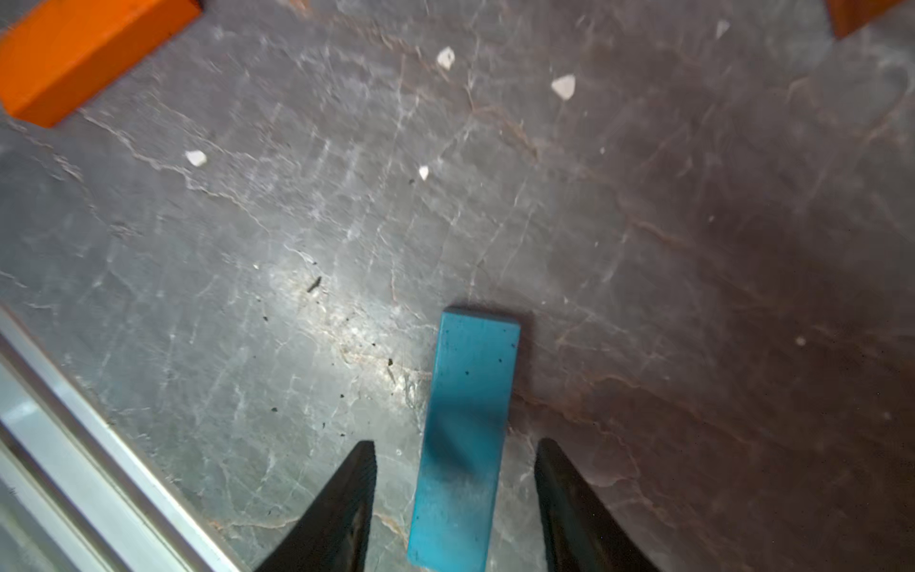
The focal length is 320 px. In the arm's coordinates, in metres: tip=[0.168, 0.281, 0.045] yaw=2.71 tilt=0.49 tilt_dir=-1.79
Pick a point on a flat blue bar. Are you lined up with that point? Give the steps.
Flat blue bar: pixel (465, 436)
Spot straight below the gripper: (461, 428)
Gap right in the image: about 0.002 m
Gap up in the image: about -0.002 m
Image right, in the arm's axes = (cos(yaw), sin(yaw)) = (cos(2.71), sin(2.71)) = (-0.908, 0.418)
Image up, in the arm's axes = (-sin(yaw), cos(yaw)) = (-0.418, -0.908)
Move = gap right * image right + gap up * image up = 0.002 * (-0.908, 0.418) + (-0.002) * (-0.418, -0.908) = (-0.001, 0.003) m
Goal = tip + move = (0.168, 0.281) + (-0.001, 0.003) = (0.167, 0.284) m
Length of the move = sqrt((-0.001)^2 + 0.003^2) = 0.003 m
Lined up (within 0.02 m)? 0.003 < 0.02, so yes
